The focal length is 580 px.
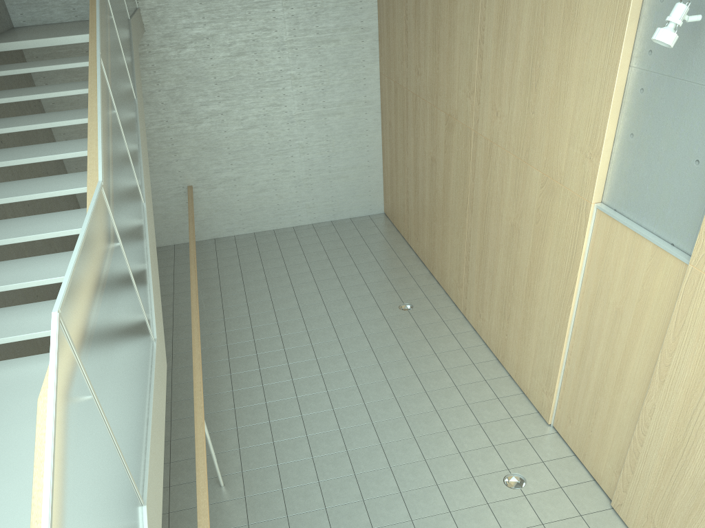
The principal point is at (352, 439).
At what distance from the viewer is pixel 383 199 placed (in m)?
9.71

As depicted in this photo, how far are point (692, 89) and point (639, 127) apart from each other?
0.46 meters

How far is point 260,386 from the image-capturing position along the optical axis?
20.6 ft

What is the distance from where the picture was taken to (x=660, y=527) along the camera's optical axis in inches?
161

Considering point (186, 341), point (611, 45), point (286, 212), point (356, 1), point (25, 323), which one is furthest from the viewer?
point (286, 212)

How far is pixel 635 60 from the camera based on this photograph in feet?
11.6

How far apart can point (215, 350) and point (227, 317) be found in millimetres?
780

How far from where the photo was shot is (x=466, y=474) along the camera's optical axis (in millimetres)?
5056

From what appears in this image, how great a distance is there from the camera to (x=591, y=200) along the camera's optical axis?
4.12m

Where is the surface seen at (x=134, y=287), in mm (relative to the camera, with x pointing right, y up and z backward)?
(-1337, 933, -3588)

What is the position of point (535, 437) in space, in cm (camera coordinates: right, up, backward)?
(167, 1, -535)

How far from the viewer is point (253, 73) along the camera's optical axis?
8199mm

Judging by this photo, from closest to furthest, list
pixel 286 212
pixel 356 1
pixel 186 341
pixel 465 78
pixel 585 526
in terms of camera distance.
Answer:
pixel 585 526 < pixel 465 78 < pixel 186 341 < pixel 356 1 < pixel 286 212

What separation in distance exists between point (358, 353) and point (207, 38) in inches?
196

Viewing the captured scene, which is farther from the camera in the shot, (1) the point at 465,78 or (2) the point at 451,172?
(2) the point at 451,172

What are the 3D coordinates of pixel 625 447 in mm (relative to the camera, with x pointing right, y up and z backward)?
(2037, -68, -4364)

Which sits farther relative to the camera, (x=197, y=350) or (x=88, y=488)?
(x=197, y=350)

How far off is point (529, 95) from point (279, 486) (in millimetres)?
3782

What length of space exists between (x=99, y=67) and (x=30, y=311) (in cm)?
170

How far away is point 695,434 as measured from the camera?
3566mm

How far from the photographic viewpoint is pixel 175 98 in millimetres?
8176

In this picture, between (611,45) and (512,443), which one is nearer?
(611,45)

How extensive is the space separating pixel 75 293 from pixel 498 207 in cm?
442
